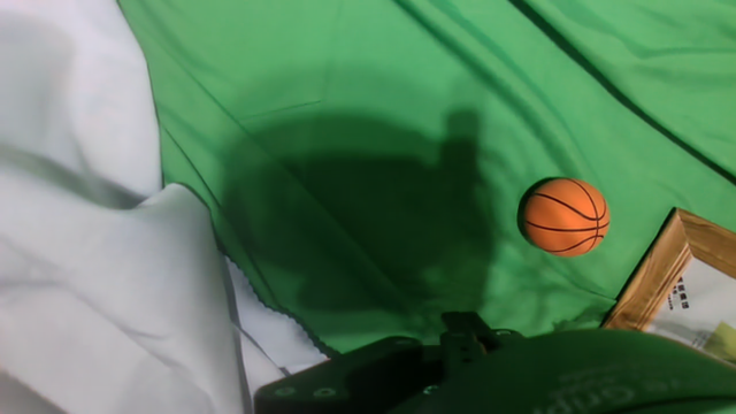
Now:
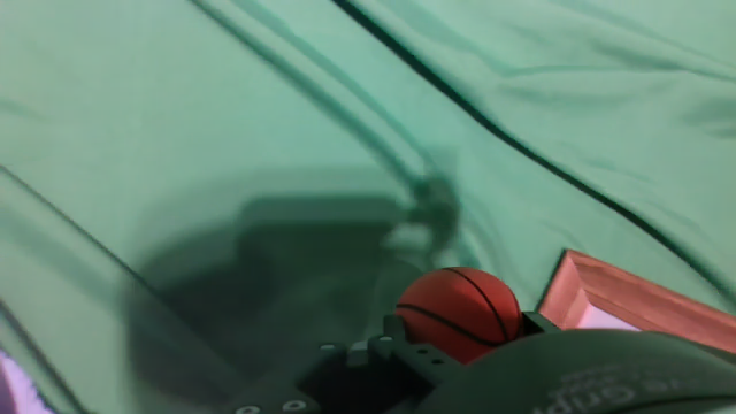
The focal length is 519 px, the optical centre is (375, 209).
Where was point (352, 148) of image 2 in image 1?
[501, 114]
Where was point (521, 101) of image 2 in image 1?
[654, 79]
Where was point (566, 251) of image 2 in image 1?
[675, 209]
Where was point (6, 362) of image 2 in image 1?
[233, 266]
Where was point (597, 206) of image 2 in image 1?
[708, 172]
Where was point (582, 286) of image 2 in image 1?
[687, 240]
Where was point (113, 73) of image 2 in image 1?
[324, 49]
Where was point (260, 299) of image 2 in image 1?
[417, 232]
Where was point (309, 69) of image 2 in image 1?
[474, 48]
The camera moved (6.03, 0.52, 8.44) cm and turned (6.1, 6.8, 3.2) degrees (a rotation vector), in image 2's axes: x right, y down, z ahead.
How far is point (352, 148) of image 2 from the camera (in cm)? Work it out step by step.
Match in image 1: (501, 114)
Lens distortion: small
Without the rotation = (501, 114) rotated by (-6.1, -6.8, -3.2) degrees = (432, 167)
Disparity in x = 432 - 352 = 80 px
Pixels from centre = 432 - 375 = 57 px
Depth = (focal length * move right - pixels from centre * move ahead) / disparity = (519 * 6.03 - 57 * 8.44) / 80 = (3129.57 - 481.08) / 80 = 2648.49 / 80 = 33.1 cm
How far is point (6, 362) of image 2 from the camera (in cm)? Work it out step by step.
Match in image 1: (233, 266)
Lens distortion: small
Without the rotation = (233, 266) rotated by (-6.1, -6.8, -3.2) degrees = (166, 337)
Disparity in x = 166 - 6 = 160 px
Pixels from centre = 166 - 375 = -209 px
Depth = (focal length * move right - pixels from centre * move ahead) / disparity = (519 * 6.03 - (-209) * 8.44) / 160 = (3129.57 - (-1763.96)) / 160 = 4893.53 / 160 = 30.6 cm
